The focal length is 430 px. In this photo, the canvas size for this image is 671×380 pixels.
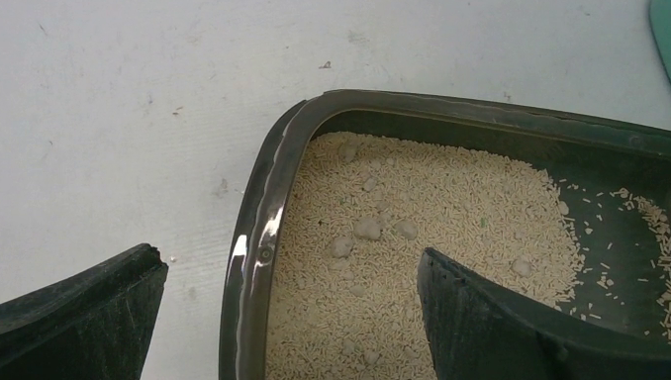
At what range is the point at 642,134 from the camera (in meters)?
0.296

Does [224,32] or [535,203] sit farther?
[224,32]

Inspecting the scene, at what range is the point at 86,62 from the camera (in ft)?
1.252

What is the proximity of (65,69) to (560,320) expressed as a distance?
438 millimetres

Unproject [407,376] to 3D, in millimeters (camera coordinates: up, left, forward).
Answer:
(-139, -53, 318)

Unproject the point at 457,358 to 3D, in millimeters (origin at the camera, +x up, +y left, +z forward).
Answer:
(-43, -31, 109)

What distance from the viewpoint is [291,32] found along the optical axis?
0.393 meters

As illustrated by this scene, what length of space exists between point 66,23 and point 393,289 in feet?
1.266

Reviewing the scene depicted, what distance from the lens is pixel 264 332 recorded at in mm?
230

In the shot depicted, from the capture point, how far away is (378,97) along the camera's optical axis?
0.902 feet

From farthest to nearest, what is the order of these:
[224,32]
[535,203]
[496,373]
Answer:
[224,32]
[535,203]
[496,373]

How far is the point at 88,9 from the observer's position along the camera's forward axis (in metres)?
0.394

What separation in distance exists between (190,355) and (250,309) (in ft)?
0.449

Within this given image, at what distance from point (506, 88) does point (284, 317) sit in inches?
10.64

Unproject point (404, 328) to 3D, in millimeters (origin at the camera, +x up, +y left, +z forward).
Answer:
(-105, -52, 326)

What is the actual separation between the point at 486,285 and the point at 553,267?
10.70 inches

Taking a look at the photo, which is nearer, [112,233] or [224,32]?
[112,233]

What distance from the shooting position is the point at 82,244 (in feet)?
1.127

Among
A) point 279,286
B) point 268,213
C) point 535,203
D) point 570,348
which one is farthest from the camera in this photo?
point 535,203

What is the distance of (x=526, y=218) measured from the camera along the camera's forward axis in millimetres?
349

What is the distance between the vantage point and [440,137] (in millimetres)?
338

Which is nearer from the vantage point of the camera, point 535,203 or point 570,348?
point 570,348

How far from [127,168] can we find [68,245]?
81mm
